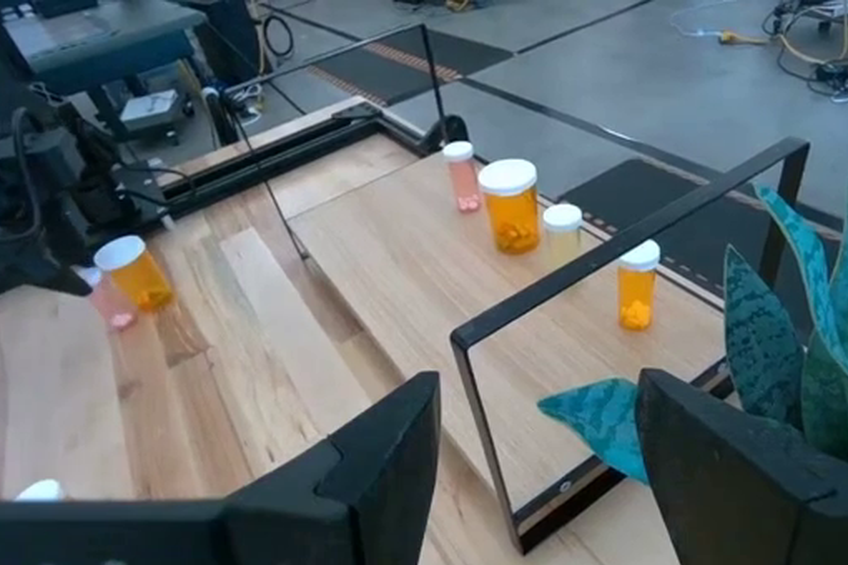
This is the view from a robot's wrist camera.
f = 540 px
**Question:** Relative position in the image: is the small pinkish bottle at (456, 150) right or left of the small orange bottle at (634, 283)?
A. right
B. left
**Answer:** B. left

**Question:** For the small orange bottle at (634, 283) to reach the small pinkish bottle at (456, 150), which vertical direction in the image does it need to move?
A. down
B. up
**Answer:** B. up

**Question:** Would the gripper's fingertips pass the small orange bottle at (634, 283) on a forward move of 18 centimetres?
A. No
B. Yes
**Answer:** A. No

